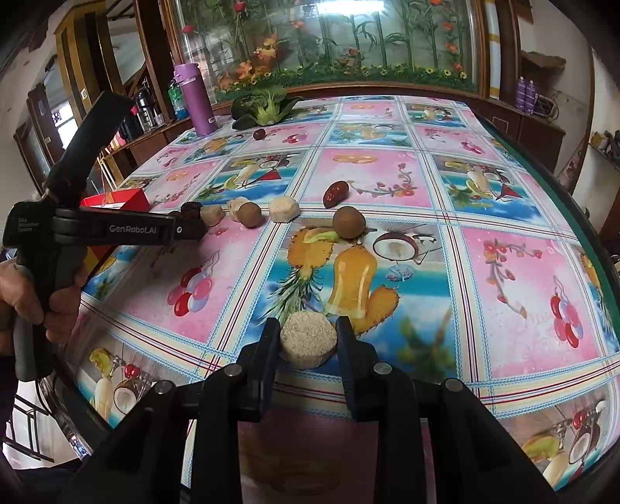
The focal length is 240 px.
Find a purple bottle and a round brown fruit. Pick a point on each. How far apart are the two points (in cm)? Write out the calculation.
Purple bottle: pixel (188, 76), depth ~ 40.3 cm
Round brown fruit: pixel (347, 223), depth ~ 16.6 cm
Gap in the image plane ~ 54.3 cm
Depth gap = 40.3 - 16.6 = 23.7 cm
Straight-line distance = sqrt(gap in the image plane**2 + depth gap**2) = sqrt(54.3**2 + 23.7**2) = 59.2 cm
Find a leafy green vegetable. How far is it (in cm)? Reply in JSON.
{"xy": [263, 106], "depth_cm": 41.1}
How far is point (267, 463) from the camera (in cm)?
8.1
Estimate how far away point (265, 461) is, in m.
0.082
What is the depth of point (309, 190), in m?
0.235
